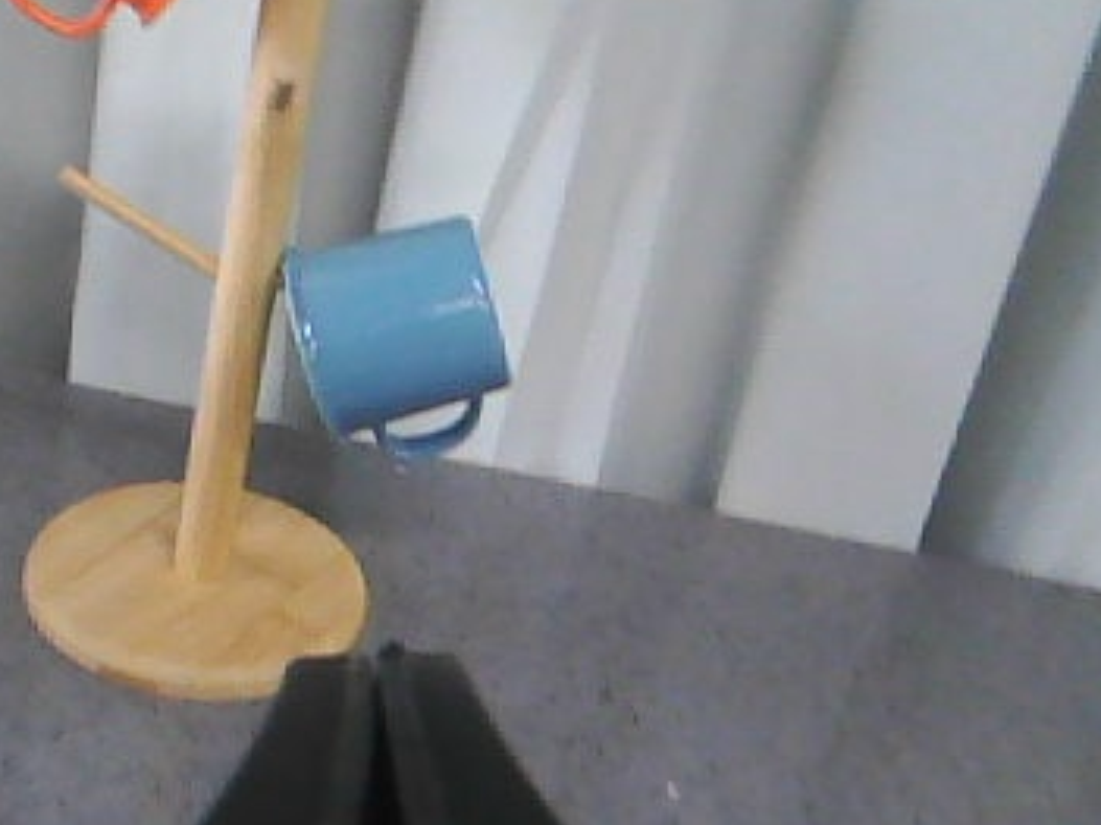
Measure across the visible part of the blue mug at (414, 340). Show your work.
True span ≈ 7.0 cm
Edges: (300, 364), (500, 323)
Apparent span = sqrt((500 - 300)^2 + (364 - 323)^2) = 204 px
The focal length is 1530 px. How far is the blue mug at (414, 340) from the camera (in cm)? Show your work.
Distance = focal length * true span / apparent span = 1530 * 7.0 / 204 = 52.5 cm
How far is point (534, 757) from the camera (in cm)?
54.0
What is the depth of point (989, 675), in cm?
63.1
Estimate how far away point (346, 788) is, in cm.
9.2
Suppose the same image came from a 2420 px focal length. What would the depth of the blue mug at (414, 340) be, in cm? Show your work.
Distance = focal length * true span / apparent span = 2420 * 7.0 / 204 = 83.0 cm
